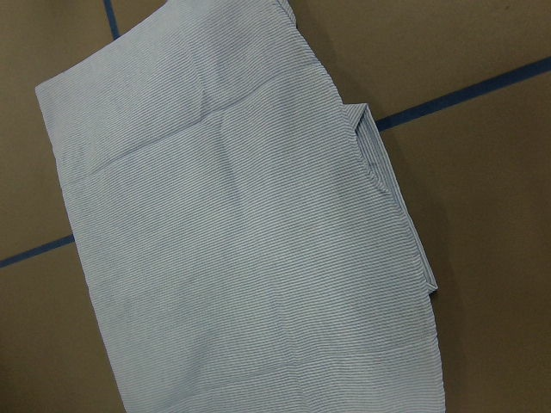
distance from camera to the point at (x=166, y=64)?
The depth is 42.2 centimeters.
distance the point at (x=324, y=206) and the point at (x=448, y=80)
About 14.5 centimeters, straight-line.
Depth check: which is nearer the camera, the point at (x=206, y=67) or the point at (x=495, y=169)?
The point at (x=495, y=169), it seems.
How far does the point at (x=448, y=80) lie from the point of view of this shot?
I'd estimate 32.0 centimeters.
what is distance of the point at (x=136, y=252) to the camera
Depth: 44.9 centimeters.
